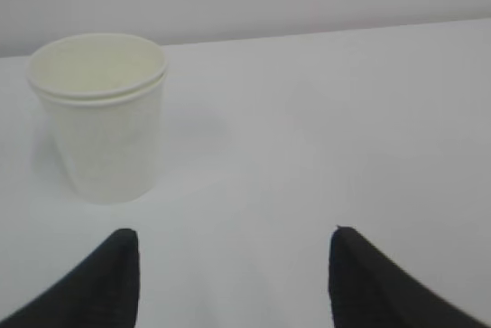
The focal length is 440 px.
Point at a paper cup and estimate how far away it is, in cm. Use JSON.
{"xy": [99, 123], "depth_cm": 23.1}
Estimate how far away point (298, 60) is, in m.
0.444
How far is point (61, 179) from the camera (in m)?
0.290
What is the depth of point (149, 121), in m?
0.251
